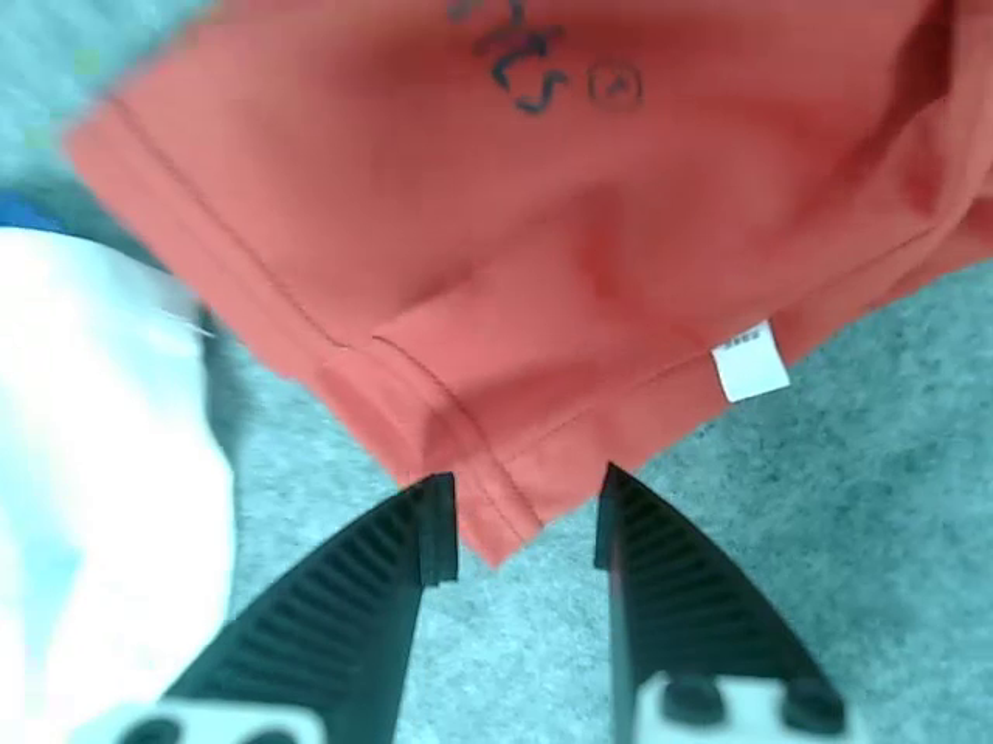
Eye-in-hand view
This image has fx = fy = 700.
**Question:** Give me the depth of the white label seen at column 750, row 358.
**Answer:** 7.0 in.

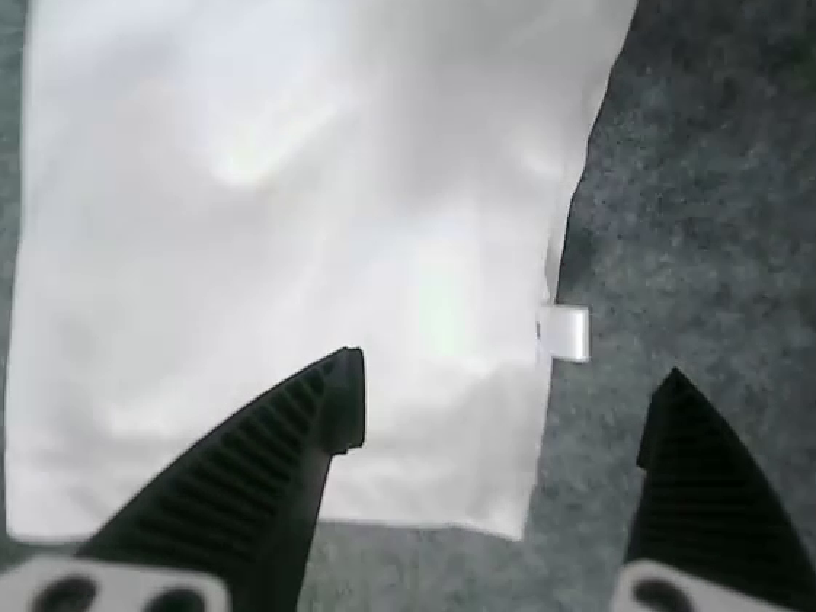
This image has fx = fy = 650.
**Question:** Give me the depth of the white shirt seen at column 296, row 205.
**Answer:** 7.2 in.

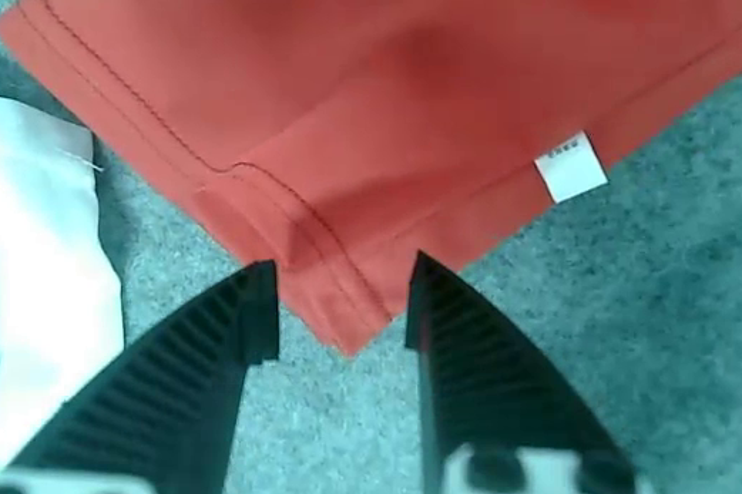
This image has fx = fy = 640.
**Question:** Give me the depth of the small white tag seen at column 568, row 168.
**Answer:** 7.3 in.

